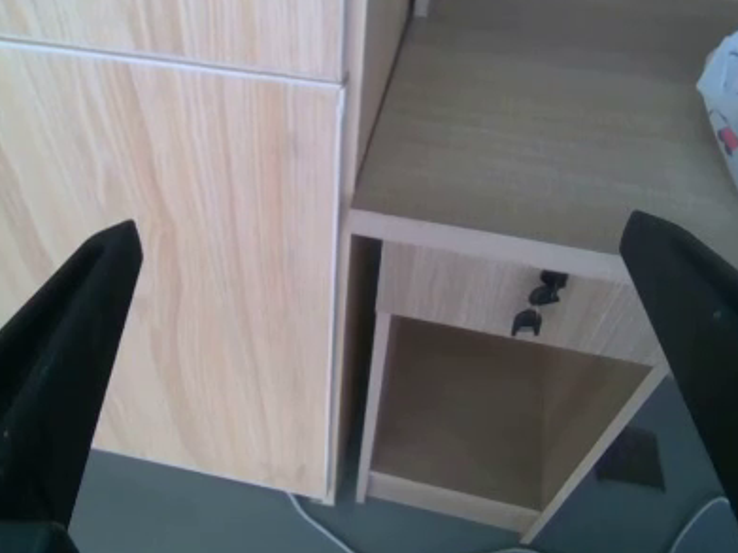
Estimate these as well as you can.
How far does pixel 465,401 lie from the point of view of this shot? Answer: The camera is 105 cm from pixel 465,401.
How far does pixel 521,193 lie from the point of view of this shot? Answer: The camera is 53 cm from pixel 521,193.
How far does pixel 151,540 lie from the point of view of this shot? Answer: The camera is 102 cm from pixel 151,540.
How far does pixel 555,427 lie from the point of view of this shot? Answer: The camera is 94 cm from pixel 555,427.
